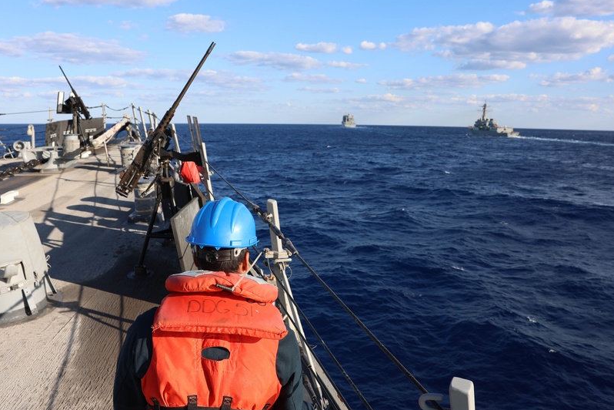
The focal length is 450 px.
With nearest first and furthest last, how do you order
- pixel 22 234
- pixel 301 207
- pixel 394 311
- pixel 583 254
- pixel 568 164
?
pixel 22 234
pixel 394 311
pixel 583 254
pixel 301 207
pixel 568 164

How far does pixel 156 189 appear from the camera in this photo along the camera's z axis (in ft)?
25.1

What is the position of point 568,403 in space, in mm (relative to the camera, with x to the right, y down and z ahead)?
(5947, 4496, 9955)

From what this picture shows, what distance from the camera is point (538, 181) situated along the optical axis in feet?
139

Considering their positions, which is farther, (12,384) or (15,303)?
(15,303)

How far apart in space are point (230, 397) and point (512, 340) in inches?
486

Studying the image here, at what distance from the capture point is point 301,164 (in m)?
56.4

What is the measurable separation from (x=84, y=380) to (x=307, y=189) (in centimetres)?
3192

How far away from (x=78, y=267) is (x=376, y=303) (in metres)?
9.75

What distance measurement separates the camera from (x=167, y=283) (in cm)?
202

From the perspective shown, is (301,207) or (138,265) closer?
(138,265)

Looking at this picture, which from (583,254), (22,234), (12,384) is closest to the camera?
(12,384)

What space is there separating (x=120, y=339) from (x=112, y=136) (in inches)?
667

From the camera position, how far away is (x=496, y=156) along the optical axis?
71.6 meters

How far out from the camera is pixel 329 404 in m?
4.11

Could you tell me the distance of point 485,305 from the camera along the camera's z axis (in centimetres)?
1446

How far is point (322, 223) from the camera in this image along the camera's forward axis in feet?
81.9

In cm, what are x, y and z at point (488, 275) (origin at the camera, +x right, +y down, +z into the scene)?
(705, 274, 1712)

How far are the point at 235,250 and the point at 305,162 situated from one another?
2214 inches

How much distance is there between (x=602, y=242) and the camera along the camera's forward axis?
2163cm

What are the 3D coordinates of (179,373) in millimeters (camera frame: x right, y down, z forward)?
(-529, 701, 1877)

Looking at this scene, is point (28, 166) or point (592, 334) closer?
point (592, 334)

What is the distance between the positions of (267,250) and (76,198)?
9281 millimetres
